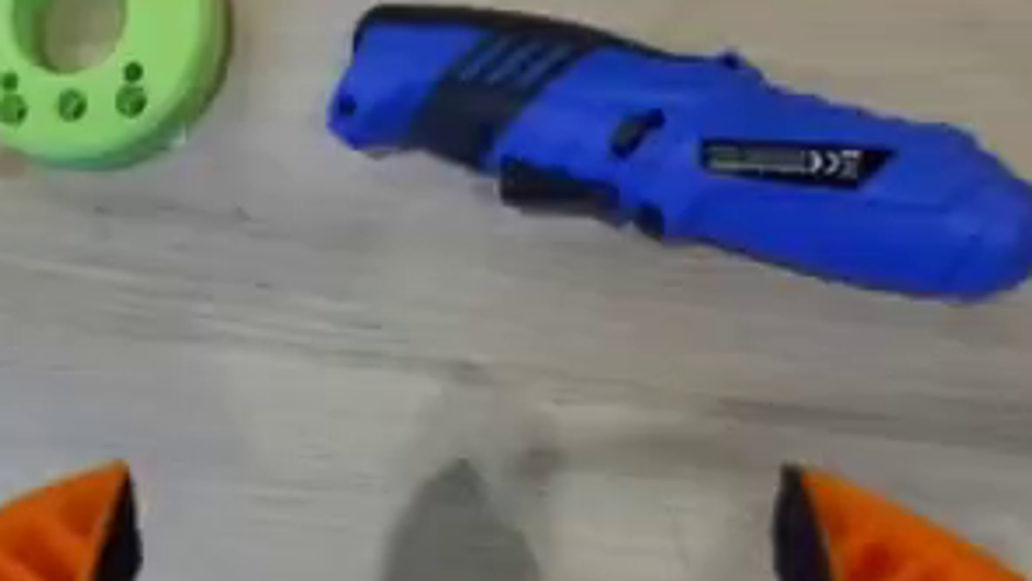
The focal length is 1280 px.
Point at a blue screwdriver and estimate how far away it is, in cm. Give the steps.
Position in the image: (627, 134)
Endpoints: (710, 244), (751, 67)
Size in the image = sqrt((751 - 710)**2 + (244 - 67)**2) = 182 px
Real size ~ 5.1 cm
Depth = focal length * real size / size in the image = 1280 * 5.1 / 182 = 35.9 cm
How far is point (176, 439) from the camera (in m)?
0.41
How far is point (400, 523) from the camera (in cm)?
40.0
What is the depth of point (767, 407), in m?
0.39
